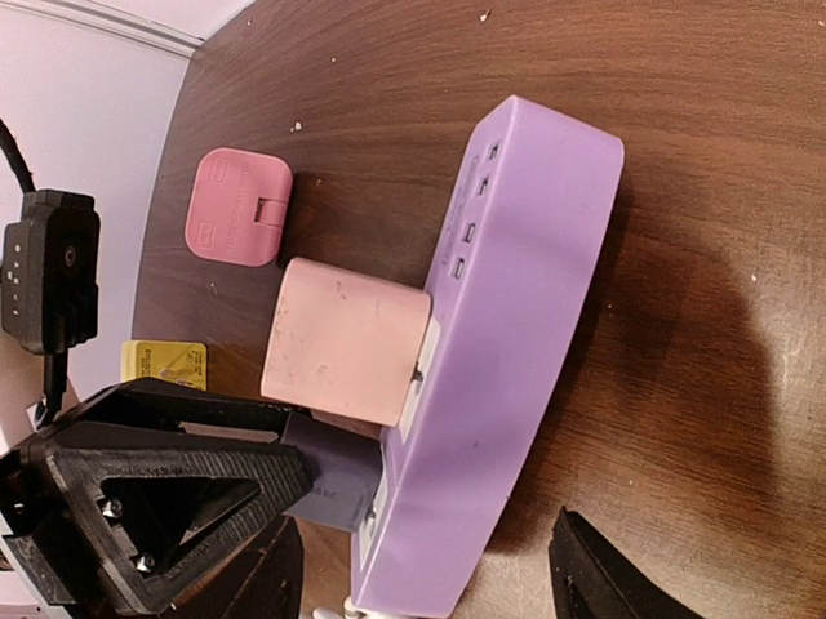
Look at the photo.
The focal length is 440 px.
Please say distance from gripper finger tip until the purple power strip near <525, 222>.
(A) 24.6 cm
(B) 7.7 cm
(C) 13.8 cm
B

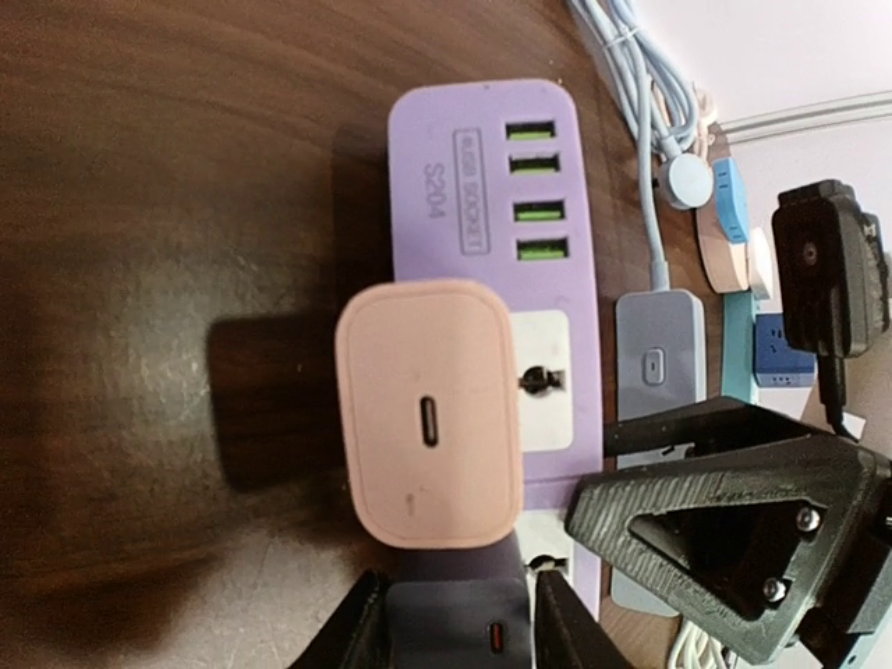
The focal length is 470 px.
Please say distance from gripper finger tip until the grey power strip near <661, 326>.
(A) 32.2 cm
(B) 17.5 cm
B

